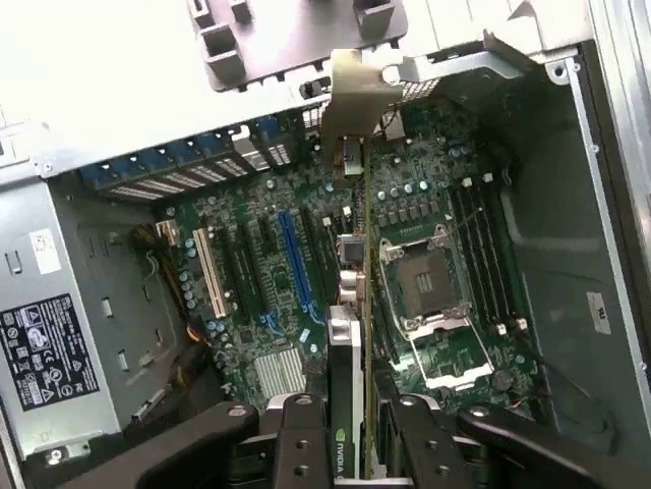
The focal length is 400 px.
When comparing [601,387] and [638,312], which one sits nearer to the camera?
[638,312]

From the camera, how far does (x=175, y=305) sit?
38.2 centimetres

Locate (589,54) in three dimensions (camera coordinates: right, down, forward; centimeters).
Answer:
(15.7, -11.5, 23.5)

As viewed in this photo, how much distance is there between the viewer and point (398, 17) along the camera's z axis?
1.294 ft

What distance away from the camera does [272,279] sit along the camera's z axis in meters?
0.389

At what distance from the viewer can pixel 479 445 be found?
3.72 inches

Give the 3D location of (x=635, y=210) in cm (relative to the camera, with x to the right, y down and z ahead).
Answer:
(18.6, -2.3, 23.7)

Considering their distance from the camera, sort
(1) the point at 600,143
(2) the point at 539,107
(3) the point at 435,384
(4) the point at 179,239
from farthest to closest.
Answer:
(4) the point at 179,239 → (3) the point at 435,384 → (2) the point at 539,107 → (1) the point at 600,143

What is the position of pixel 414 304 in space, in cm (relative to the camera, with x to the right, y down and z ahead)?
(8.7, 5.3, 38.9)

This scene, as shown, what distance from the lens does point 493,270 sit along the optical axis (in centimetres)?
38.9

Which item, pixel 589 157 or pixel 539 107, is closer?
pixel 589 157

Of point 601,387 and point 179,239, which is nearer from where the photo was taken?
point 601,387

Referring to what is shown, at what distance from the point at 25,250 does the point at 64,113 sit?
22.3 cm

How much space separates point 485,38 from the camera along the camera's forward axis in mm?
247

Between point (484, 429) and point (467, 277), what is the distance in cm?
31.3

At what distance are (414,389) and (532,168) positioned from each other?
0.747 feet

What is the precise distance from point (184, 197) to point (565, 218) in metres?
0.325

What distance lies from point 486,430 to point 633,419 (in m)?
0.252

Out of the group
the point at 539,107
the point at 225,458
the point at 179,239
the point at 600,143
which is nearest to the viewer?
the point at 225,458

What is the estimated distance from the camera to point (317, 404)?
10.7 cm

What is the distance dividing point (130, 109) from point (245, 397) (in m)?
0.311

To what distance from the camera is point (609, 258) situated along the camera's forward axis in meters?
0.249

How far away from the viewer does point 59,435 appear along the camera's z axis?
249 mm
